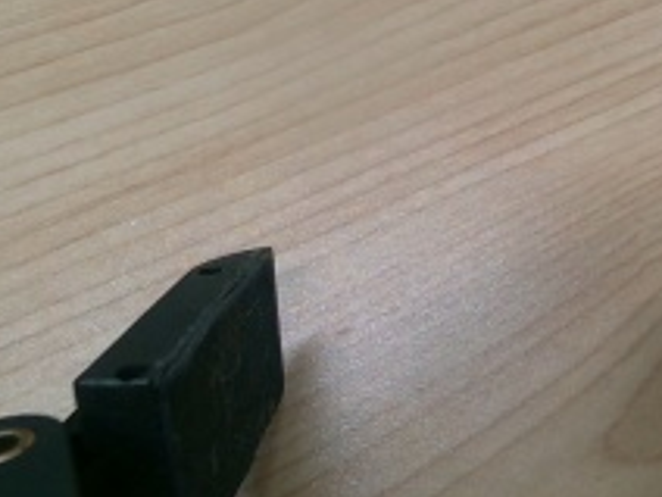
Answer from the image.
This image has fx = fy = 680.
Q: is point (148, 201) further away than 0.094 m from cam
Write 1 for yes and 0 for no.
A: 1
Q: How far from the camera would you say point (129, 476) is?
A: 0.067 m
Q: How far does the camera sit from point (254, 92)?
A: 0.140 m
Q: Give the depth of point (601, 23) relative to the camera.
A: 0.137 m
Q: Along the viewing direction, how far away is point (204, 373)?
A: 0.072 m
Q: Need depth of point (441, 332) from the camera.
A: 0.108 m
